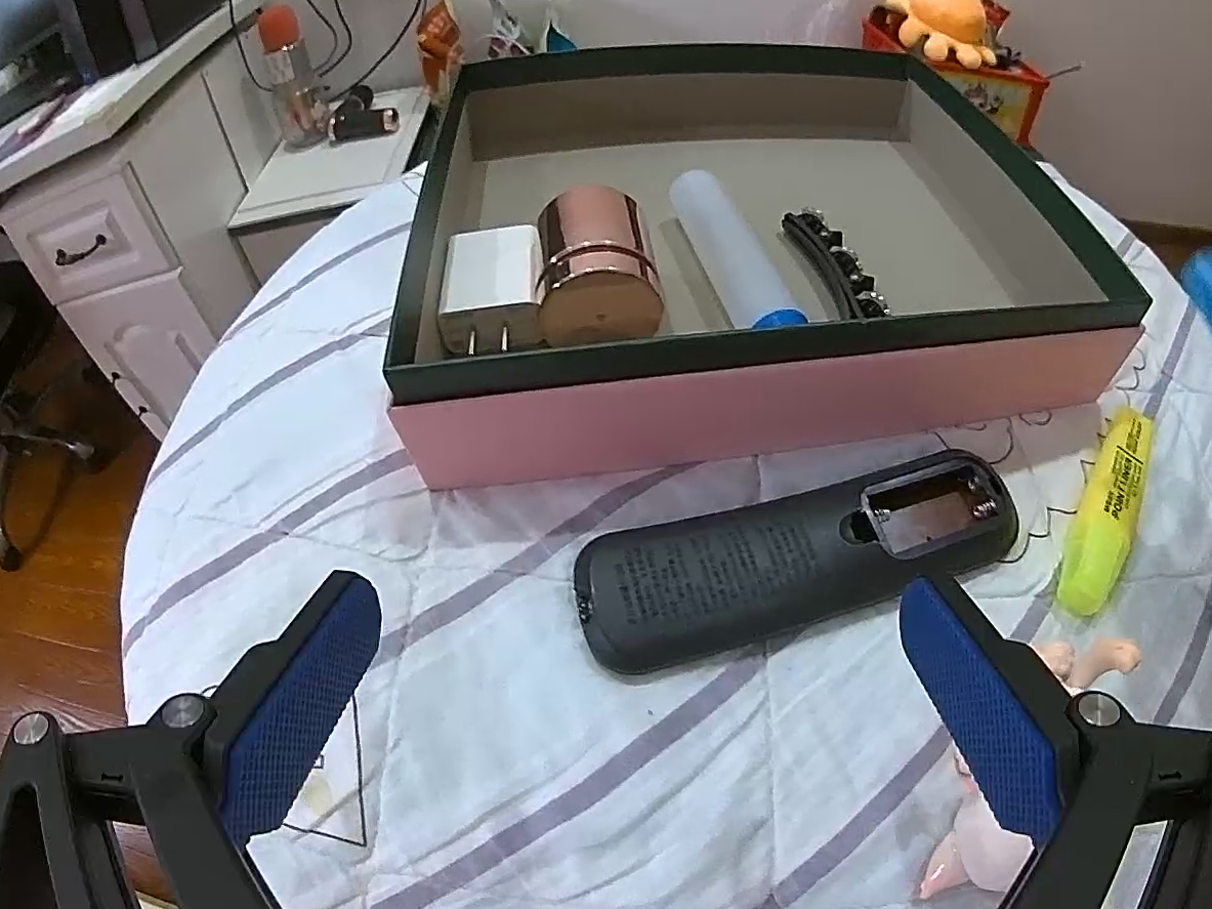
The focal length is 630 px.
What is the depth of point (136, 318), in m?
0.728
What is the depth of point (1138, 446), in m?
0.197
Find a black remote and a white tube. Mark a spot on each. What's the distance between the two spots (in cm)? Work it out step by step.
Black remote: at (794, 561), depth ≈ 17.9 cm
White tube: at (733, 258), depth ≈ 24.5 cm
Offset across the image ≈ 10.4 cm
Depth offset = 24.5 - 17.9 = 6.6 cm
Total distance = sqrt(offset across the image^2 + depth offset^2) = sqrt(10.4^2 + 6.6^2) = 12.3 cm
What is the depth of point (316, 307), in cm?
26.6
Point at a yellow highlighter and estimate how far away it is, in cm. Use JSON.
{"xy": [1106, 514], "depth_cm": 17.8}
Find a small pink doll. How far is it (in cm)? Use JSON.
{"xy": [992, 856], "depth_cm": 10.8}
